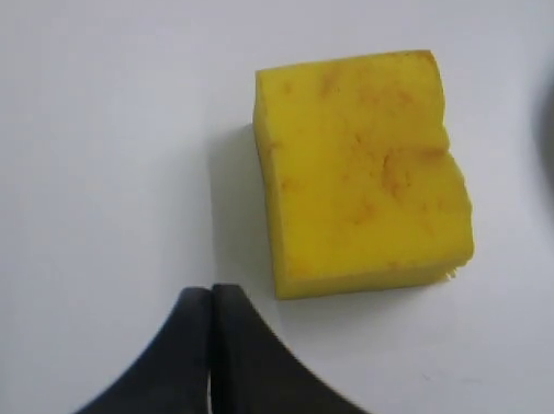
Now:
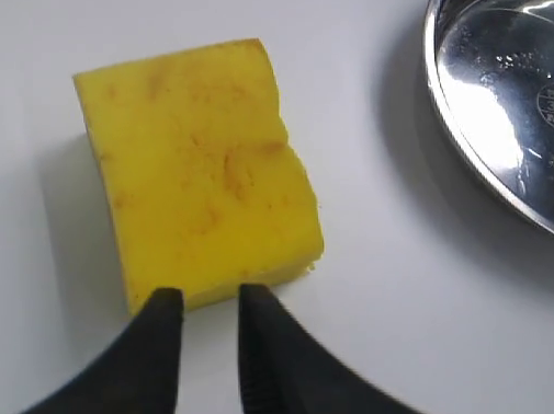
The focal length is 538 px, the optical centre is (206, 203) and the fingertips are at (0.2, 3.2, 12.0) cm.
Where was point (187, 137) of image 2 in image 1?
[352, 135]
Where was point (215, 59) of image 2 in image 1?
[386, 66]
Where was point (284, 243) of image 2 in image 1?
[434, 243]
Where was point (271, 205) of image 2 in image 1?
[425, 206]
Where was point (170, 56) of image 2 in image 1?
[344, 61]
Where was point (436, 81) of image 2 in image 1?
out of view
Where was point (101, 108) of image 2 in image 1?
[277, 102]
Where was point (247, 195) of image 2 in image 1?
[403, 194]
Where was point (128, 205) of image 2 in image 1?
[293, 190]
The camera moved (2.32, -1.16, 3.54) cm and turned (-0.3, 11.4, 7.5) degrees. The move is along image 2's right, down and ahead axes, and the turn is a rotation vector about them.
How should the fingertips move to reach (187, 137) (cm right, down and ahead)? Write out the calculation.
Match in image 1: (352, 135)
Lens distortion: small
Corrected for the turn = (352, 135) rotated by (0.3, -11.4, -7.5) degrees = (232, 123)
Shift in x = 232 − 187 = 45 px
Pixels from centre = 232 − 206 = 26 px
Depth = (focal length × move right − pixels from centre × move ahead) ÷ shift = (538 × 2.32 − 26 × 3.54) ÷ 45 = (1248.16 − 92.04) ÷ 45 = 1156.12 ÷ 45 = 25.7 cm
Right of the camera = (x − centre x) × depth ÷ focal length = (187 − 206) × 25.7 ÷ 538 = -0.9 cm
Down from the camera = (y − centre y) × depth ÷ focal length = (137 − 203) × 25.7 ÷ 538 = -3.2 cm
From the fingertips = (right, down, depth) − fingertips = (-0.9, -3.2, 25.7) − (0.2, 3.2, 12.0) = (-1.1, -6.4, 13.7) cm
Between the fingers? no
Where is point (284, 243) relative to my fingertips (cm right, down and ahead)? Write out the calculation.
Match in image 1: (434, 243)
Lens distortion: small
Corrected for the turn = (434, 243) rotated by (0.3, -11.4, -7.5) degrees = (319, 216)
Shift in x = 319 − 284 = 35 px
Pixels from centre = 319 − 206 = 113 px
Depth = (focal length × move right − pixels from centre × move ahead) ÷ shift = (538 × 2.32 − 113 × 3.54) ÷ 35 = (1248.16 − 400.02) ÷ 35 = 848.14 ÷ 35 = 24.2 cm
Right of the camera = (x − centre x) × depth ÷ focal length = (284 − 206) × 24.2 ÷ 538 = 3.5 cm
Down from the camera = (y − centre y) × depth ÷ focal length = (243 − 203) × 24.2 ÷ 538 = 1.8 cm
From the fingertips = (right, down, depth) − fingertips = (3.5, 1.8, 24.2) − (0.2, 3.2, 12.0) = (3.3, -1.4, 12.2) cm
Between the fingers? no
